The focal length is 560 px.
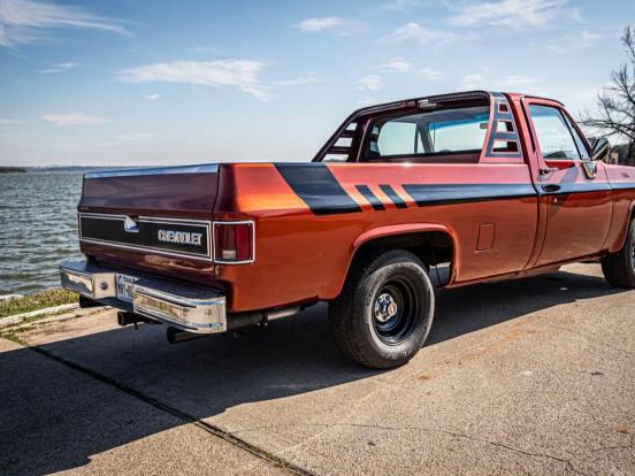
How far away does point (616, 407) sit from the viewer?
2.99 meters

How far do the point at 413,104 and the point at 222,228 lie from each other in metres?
2.73

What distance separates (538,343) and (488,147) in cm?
152

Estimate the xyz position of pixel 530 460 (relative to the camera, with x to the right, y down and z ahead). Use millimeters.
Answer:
(953, 994, 2479)

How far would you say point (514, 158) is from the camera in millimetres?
4438

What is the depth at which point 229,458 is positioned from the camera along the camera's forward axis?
258 cm

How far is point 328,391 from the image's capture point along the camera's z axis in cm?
331

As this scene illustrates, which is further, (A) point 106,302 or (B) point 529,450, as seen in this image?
(A) point 106,302

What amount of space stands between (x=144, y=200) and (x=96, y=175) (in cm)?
75

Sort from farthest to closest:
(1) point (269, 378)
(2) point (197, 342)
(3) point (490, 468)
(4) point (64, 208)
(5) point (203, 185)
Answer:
(4) point (64, 208), (2) point (197, 342), (1) point (269, 378), (5) point (203, 185), (3) point (490, 468)

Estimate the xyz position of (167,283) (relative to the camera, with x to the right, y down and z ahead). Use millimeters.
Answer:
(-851, 258, 3175)

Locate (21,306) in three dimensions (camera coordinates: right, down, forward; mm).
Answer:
(-3103, 717, 5886)

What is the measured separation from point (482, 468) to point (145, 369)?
2.34 m

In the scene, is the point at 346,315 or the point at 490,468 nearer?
the point at 490,468

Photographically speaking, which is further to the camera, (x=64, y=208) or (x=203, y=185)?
(x=64, y=208)

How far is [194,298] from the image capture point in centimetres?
283

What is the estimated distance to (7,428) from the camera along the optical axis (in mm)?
2992

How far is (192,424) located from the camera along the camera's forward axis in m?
2.95

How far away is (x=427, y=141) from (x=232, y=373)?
8.88 feet

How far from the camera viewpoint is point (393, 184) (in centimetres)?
348

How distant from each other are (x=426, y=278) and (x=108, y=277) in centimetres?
204

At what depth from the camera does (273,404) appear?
317 cm

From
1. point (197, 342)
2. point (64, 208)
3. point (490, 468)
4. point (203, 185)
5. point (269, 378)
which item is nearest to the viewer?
point (490, 468)
